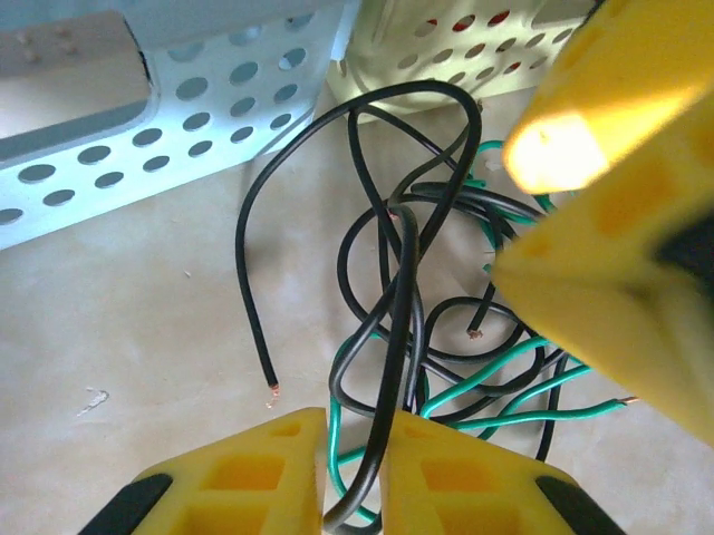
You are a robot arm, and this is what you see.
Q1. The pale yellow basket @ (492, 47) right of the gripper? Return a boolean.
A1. True

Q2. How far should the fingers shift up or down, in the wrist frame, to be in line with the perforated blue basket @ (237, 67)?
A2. Up 70 millimetres

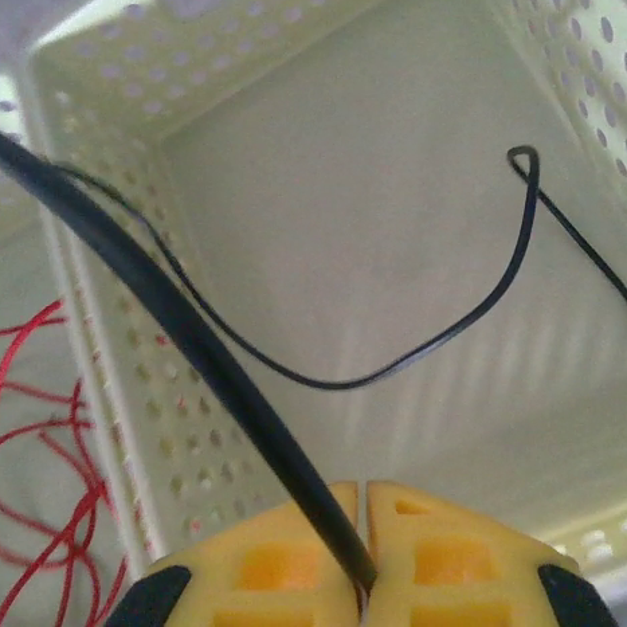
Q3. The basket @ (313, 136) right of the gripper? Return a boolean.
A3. False

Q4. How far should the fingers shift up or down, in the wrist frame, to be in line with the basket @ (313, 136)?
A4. Up 35 millimetres

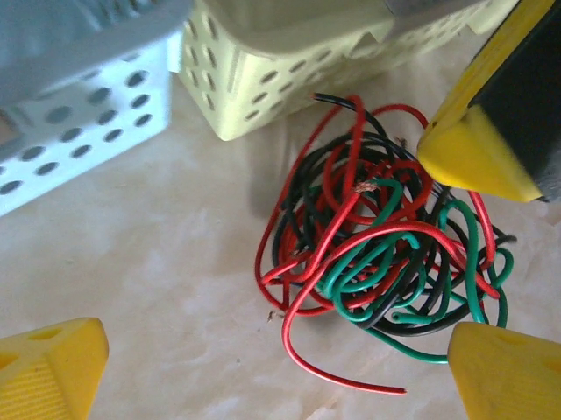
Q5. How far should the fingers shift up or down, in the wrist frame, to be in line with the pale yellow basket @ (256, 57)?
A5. Up 68 millimetres

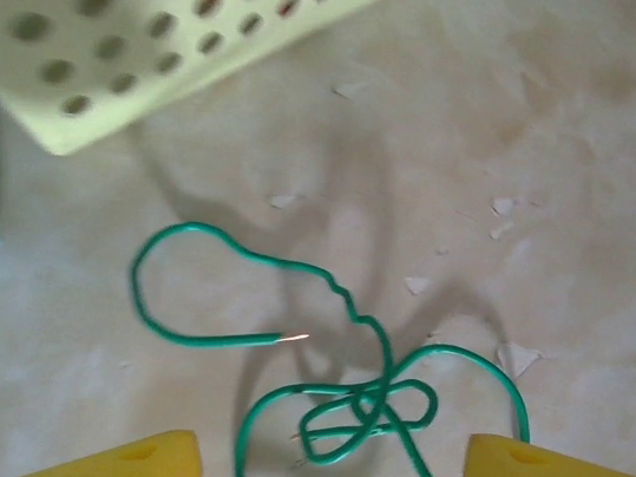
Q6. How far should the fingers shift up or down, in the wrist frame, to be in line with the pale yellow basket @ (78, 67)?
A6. Up 71 millimetres

